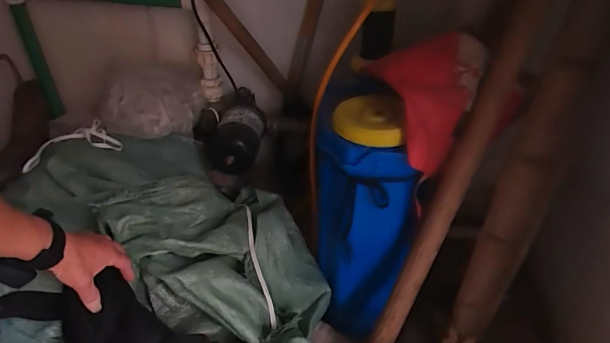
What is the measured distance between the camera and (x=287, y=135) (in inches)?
40.42

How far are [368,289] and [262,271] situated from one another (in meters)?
0.192

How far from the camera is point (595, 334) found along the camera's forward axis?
688mm

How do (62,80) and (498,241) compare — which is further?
(62,80)

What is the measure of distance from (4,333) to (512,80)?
0.811 meters

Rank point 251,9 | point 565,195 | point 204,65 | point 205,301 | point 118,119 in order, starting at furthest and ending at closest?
point 251,9, point 204,65, point 118,119, point 565,195, point 205,301

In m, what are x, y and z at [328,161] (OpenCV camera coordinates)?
(0.035, -0.016, 0.622)

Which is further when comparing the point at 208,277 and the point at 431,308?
the point at 431,308

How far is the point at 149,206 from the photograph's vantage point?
0.682m

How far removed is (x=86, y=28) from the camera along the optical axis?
3.013ft

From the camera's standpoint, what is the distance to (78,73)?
3.193 ft

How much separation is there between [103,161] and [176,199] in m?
0.181

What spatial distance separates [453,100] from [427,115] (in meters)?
0.038

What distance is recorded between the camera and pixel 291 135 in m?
1.022

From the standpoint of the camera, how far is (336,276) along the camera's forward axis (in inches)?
27.60

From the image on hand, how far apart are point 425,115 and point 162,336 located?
45.0 centimetres

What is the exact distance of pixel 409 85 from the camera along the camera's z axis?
53.9 cm

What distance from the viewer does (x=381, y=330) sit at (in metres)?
0.634

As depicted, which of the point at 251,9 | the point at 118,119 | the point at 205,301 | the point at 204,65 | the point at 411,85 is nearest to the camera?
the point at 411,85

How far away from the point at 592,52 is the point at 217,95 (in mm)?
718

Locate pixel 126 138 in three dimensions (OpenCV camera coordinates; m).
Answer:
(-0.374, -0.069, 0.818)

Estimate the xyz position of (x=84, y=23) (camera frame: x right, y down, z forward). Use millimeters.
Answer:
(-526, -353, 911)

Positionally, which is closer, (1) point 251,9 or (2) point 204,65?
(2) point 204,65
